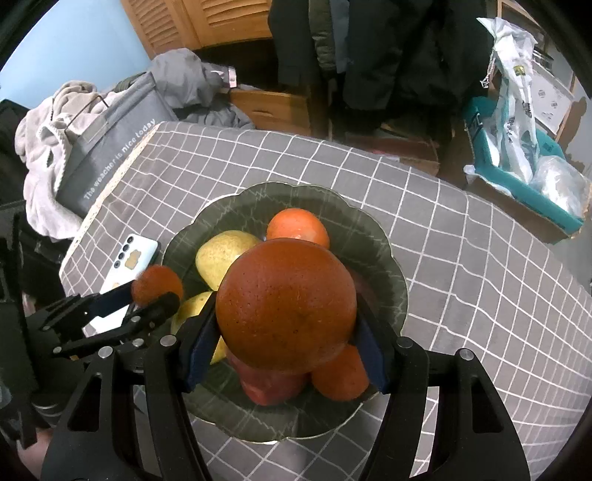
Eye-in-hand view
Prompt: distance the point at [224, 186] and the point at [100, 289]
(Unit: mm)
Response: Approximately 266 mm.

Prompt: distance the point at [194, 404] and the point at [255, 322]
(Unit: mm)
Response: Approximately 160 mm.

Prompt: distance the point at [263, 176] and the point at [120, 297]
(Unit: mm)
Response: Approximately 221 mm.

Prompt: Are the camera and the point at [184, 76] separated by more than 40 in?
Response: No.

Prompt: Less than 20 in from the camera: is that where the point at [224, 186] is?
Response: Yes.

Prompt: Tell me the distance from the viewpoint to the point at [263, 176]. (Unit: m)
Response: Approximately 0.29 m.

